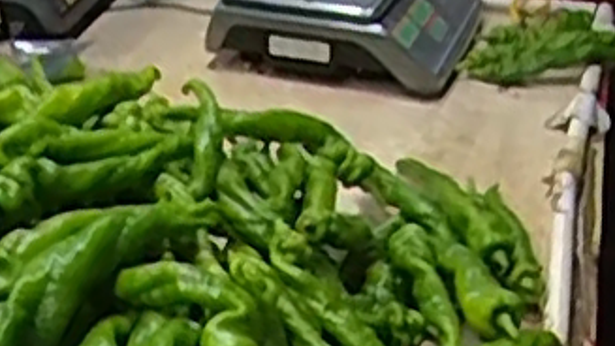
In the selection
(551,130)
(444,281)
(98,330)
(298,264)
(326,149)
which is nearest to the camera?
(98,330)

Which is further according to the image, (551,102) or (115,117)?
(551,102)

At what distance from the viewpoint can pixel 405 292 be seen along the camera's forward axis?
39.16 inches

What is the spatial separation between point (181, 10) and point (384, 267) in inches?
35.49

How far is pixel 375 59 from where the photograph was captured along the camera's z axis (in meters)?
1.506

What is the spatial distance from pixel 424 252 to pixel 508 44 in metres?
0.672

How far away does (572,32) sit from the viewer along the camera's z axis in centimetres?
153.8

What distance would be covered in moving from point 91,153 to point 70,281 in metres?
0.211

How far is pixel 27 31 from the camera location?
1621 mm

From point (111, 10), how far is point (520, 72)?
710mm

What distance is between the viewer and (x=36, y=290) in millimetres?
678

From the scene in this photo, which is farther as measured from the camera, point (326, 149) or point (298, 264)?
point (326, 149)

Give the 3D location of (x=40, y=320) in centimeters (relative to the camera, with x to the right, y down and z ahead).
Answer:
(-17.1, 9.5, 68.1)

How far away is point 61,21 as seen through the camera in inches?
63.76

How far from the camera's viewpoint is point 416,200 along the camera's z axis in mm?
1110

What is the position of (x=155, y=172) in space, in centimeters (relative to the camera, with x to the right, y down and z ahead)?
(-12.8, -0.1, 89.5)

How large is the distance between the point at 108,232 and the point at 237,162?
0.372 m

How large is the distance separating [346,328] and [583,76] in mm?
794

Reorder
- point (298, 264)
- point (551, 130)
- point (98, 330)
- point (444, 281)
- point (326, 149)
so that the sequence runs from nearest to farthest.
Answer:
1. point (98, 330)
2. point (298, 264)
3. point (444, 281)
4. point (326, 149)
5. point (551, 130)

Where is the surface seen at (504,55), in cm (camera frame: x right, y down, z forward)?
(28.8, -17.2, 155.0)

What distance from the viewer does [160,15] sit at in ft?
5.851

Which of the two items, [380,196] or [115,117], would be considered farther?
[380,196]

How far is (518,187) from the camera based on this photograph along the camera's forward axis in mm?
1261
